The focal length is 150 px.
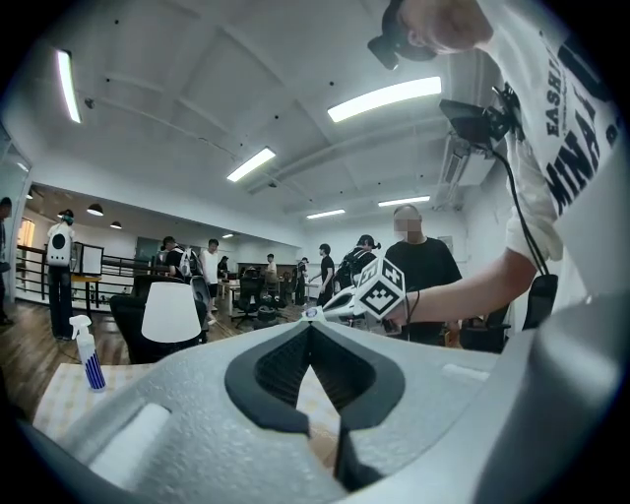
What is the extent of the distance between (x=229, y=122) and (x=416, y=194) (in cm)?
455.1

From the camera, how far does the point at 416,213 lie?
916 millimetres

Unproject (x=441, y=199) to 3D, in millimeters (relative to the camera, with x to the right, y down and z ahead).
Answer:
(3521, -1379, 3178)

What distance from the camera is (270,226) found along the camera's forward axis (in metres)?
4.735

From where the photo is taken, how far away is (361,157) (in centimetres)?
269.3

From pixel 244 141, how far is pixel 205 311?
10.377ft

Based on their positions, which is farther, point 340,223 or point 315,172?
point 340,223

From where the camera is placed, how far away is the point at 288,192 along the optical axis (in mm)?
4197

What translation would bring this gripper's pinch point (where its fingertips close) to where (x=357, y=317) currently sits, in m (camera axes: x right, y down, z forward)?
(0.085, 0.084, 0.169)

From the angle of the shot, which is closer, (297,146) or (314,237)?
(297,146)

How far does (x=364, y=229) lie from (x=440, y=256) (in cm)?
433.8

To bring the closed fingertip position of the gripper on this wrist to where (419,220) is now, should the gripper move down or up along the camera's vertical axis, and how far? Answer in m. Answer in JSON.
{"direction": "up", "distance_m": 0.258}

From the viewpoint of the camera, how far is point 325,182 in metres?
3.666

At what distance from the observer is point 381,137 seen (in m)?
2.144

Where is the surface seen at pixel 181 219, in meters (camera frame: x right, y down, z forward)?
(-3.005, -0.717, 2.763)

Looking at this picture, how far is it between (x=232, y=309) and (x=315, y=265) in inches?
126.18

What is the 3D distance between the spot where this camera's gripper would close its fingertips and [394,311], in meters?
0.220

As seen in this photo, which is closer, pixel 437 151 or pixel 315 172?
pixel 437 151

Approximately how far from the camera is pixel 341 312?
29.6 cm

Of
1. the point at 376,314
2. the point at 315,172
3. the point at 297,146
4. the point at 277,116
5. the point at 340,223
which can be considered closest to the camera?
the point at 376,314

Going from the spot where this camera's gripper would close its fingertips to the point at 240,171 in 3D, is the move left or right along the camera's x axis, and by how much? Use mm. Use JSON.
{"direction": "left", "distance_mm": 1221}

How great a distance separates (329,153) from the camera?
265.9 centimetres

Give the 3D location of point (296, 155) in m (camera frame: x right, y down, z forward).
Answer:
(-0.317, -2.017, 2.839)

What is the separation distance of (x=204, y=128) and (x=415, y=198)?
4707mm

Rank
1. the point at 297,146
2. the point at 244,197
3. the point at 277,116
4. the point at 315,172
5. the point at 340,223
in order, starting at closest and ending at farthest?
the point at 277,116 < the point at 297,146 < the point at 315,172 < the point at 244,197 < the point at 340,223

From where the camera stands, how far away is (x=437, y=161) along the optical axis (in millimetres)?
2308

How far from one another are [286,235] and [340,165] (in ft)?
10.121
